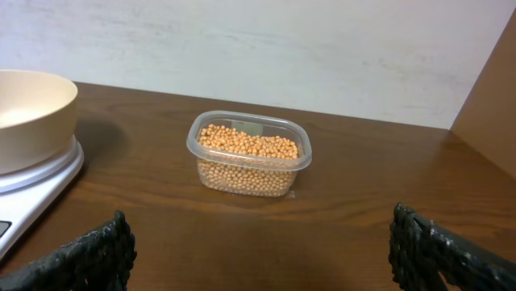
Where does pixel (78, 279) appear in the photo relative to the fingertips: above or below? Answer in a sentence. In the photo, pixel (78, 279) is below the fingertips.
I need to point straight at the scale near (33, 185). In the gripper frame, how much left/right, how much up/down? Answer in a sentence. Aligning the claw with the scale near (33, 185) in the tool frame takes 24.3 cm left and 8.7 cm down.
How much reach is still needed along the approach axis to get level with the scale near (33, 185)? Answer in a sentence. In the pointing direction, the distance still to close between the jaws and the scale near (33, 185) is 16.4 cm.
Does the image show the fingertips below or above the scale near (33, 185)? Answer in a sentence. The fingertips appear below the scale near (33, 185) in the image.
